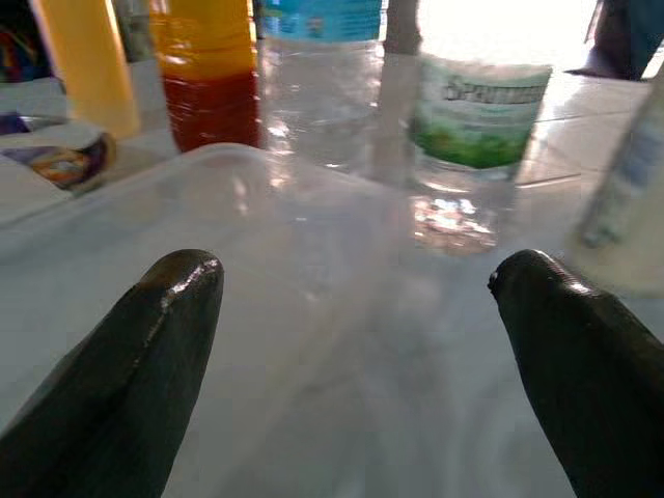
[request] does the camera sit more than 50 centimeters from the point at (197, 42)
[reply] no
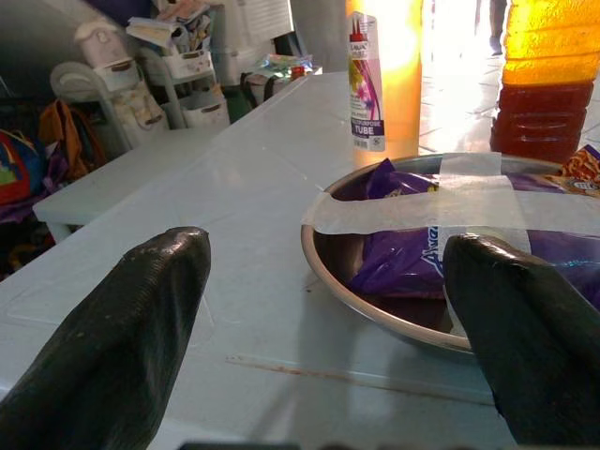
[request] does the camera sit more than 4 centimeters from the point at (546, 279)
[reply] yes
